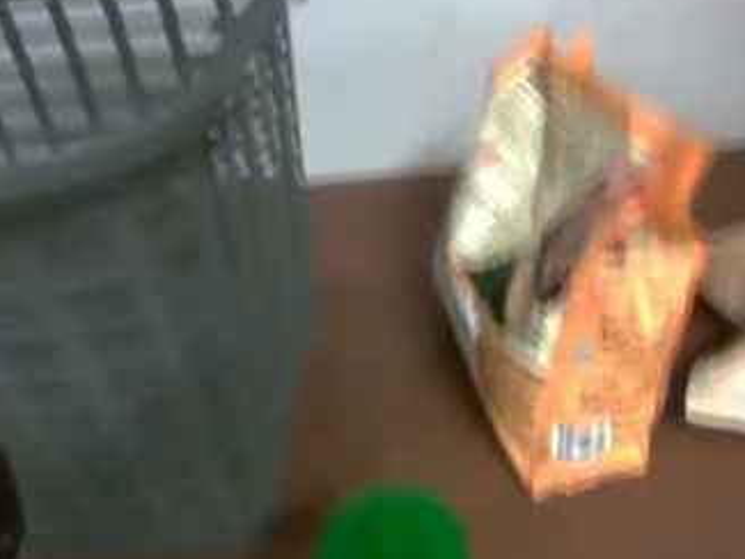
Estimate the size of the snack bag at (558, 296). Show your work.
Real size ≈ 21.3 cm
Opposite edges: (512, 460), (618, 90)
Size in pixels = √((618 − 512)² + (460 − 90)²) = 385 px
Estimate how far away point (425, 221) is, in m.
0.655
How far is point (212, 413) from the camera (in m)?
0.332
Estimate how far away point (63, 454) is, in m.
0.322
